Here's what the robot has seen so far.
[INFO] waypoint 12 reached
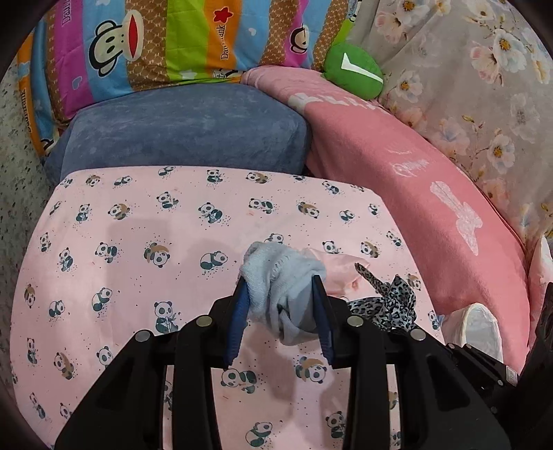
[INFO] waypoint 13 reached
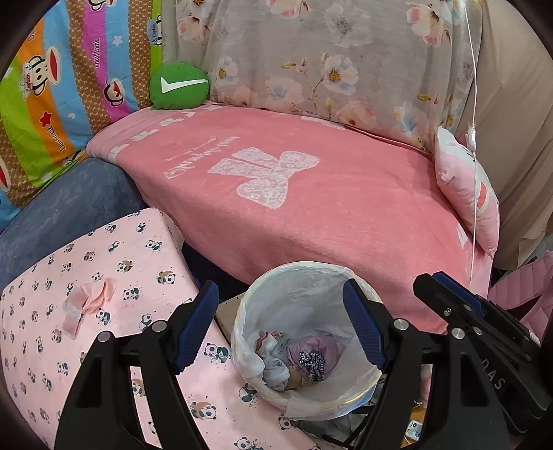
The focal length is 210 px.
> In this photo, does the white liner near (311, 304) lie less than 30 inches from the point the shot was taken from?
yes
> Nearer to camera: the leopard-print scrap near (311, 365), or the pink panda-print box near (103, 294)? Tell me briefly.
The pink panda-print box, it seems.
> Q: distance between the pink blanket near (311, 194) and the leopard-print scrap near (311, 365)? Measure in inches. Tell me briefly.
14.5 inches
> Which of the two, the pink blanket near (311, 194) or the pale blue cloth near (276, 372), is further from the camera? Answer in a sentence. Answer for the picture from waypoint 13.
The pink blanket lies farther out.
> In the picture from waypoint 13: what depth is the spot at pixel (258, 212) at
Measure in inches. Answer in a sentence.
Its depth is about 16.1 inches.
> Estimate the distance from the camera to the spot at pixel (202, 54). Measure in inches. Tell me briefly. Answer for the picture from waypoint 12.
20.4 inches, roughly.
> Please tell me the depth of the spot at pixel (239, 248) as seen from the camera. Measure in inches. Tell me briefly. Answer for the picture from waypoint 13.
Approximately 18.3 inches.
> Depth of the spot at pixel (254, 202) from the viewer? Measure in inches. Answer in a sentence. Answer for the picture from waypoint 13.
The depth is 16.7 inches.
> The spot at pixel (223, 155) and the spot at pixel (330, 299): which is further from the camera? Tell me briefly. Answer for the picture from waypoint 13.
the spot at pixel (223, 155)
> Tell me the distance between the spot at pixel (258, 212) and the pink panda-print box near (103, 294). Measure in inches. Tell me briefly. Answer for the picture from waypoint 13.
Looks like 13.5 inches.
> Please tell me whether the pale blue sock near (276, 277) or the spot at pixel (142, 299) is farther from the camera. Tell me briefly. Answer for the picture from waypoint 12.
The spot at pixel (142, 299).
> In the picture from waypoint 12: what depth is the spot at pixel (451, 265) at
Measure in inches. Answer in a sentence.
Its depth is about 14.4 inches.
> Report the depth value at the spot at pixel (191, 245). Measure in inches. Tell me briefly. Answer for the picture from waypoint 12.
Around 9.4 inches.
